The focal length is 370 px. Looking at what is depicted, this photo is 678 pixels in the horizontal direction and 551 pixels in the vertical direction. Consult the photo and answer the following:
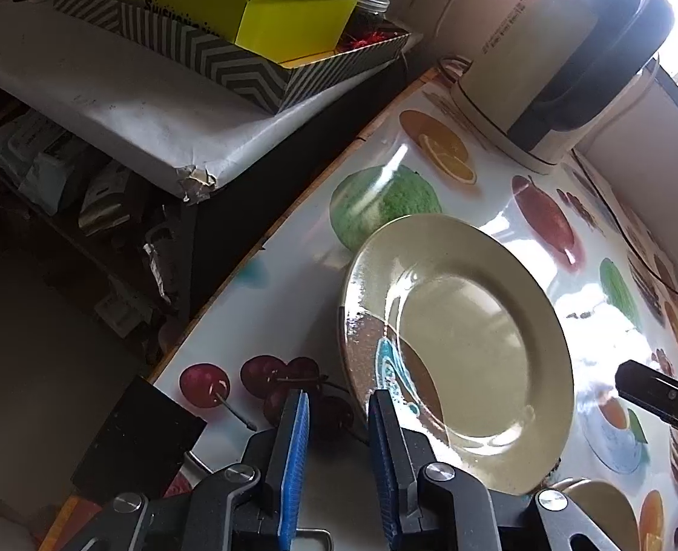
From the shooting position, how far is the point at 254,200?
0.276 metres

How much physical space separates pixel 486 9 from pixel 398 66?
0.179 m

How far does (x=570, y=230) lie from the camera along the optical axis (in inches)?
12.13

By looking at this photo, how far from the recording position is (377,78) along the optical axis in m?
0.362

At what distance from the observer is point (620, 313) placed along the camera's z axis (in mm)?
283

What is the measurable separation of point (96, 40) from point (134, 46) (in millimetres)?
43

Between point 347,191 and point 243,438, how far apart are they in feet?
0.460

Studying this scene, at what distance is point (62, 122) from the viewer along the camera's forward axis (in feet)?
0.572

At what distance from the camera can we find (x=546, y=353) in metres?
0.187

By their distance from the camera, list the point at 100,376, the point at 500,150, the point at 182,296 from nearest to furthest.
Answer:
the point at 500,150
the point at 182,296
the point at 100,376

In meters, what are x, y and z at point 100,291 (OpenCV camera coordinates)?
(-0.506, 0.024, 0.672)

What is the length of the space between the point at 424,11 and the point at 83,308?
0.841 m

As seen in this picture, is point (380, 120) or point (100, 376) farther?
point (100, 376)

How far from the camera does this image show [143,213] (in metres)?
0.408

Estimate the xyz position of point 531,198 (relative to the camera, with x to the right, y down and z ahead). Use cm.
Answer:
(17.2, -7.2, 29.9)

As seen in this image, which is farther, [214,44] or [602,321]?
[602,321]

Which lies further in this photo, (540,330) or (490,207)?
(490,207)

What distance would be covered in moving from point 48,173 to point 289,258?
426 mm

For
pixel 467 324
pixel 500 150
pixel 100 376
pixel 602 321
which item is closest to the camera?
pixel 467 324

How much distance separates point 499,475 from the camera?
13.6 cm

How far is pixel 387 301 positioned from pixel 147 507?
0.412ft

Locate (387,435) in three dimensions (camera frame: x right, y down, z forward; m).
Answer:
(0.013, 0.041, 0.090)

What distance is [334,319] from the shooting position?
163 mm
